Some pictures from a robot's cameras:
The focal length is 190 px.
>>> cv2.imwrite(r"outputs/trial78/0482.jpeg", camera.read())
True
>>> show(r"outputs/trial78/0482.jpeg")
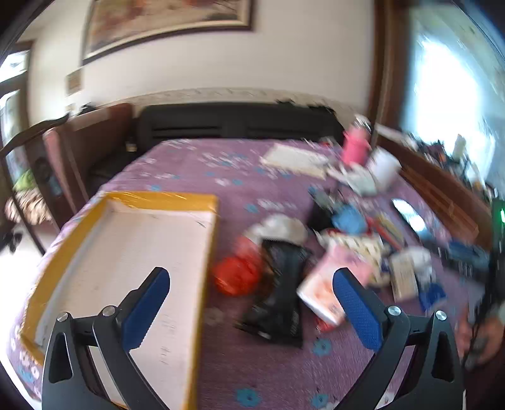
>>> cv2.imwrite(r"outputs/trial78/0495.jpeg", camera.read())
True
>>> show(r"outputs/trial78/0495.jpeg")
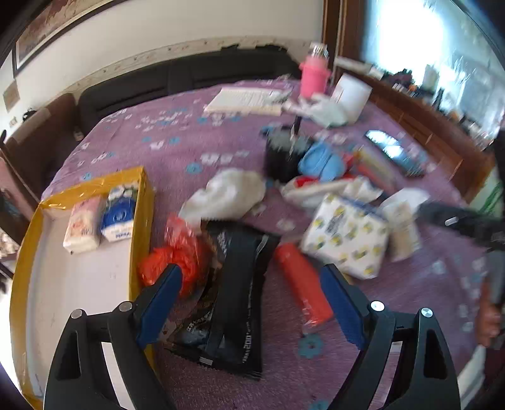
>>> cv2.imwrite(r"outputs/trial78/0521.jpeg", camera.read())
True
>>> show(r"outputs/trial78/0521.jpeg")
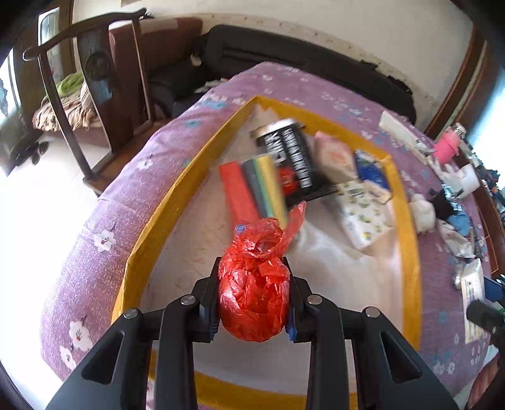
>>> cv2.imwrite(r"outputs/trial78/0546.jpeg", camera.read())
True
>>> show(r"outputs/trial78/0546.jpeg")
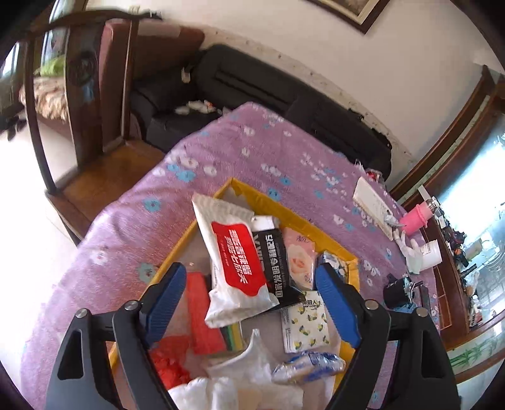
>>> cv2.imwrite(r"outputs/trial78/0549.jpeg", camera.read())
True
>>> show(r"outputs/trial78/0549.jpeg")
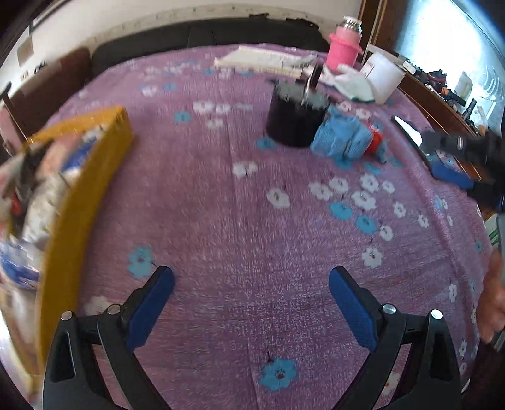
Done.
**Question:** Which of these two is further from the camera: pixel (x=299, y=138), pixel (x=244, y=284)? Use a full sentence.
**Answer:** As for pixel (x=299, y=138) and pixel (x=244, y=284), the farther away is pixel (x=299, y=138).

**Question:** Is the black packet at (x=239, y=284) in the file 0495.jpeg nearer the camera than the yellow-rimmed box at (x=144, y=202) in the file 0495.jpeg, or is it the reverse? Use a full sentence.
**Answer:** In the comparison between the black packet at (x=239, y=284) in the file 0495.jpeg and the yellow-rimmed box at (x=144, y=202) in the file 0495.jpeg, the closer to the camera is the black packet.

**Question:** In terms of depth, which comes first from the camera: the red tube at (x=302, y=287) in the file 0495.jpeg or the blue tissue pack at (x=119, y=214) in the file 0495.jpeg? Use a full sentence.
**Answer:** The nearer to the camera, of the red tube at (x=302, y=287) in the file 0495.jpeg and the blue tissue pack at (x=119, y=214) in the file 0495.jpeg, is the red tube.

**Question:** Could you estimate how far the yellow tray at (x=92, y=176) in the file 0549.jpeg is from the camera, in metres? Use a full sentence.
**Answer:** From the lens, the yellow tray at (x=92, y=176) in the file 0549.jpeg is about 0.1 meters away.

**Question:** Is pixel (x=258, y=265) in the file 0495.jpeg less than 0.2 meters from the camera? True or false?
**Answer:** true

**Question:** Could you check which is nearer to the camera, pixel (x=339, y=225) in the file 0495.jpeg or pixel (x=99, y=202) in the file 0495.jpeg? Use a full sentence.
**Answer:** Between pixel (x=339, y=225) in the file 0495.jpeg and pixel (x=99, y=202) in the file 0495.jpeg, the one that comes first in depth is pixel (x=339, y=225) in the file 0495.jpeg.

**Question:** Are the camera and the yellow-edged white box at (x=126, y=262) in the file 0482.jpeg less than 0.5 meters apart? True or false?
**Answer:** true

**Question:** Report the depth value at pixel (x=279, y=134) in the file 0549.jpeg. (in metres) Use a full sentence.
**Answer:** The distance from the camera to pixel (x=279, y=134) in the file 0549.jpeg is 0.2 meters.

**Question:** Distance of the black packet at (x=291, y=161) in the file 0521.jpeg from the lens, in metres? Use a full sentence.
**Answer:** The estimated depth of the black packet at (x=291, y=161) in the file 0521.jpeg from the camera is 0.2 meters.

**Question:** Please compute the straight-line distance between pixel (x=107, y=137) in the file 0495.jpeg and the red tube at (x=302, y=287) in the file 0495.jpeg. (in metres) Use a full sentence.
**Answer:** The actual distance between pixel (x=107, y=137) in the file 0495.jpeg and the red tube at (x=302, y=287) in the file 0495.jpeg is close to 0.5 meters.

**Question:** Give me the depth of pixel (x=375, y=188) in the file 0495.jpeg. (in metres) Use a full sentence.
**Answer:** Pixel (x=375, y=188) in the file 0495.jpeg has a depth from the camera of 0.2 meters.

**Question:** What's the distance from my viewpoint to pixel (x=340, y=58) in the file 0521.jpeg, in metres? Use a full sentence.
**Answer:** Pixel (x=340, y=58) in the file 0521.jpeg lies at roughly 1.0 meters from the camera.

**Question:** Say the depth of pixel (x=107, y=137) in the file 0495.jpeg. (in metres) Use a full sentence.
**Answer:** The picture puts pixel (x=107, y=137) in the file 0495.jpeg at a depth of 0.4 meters.

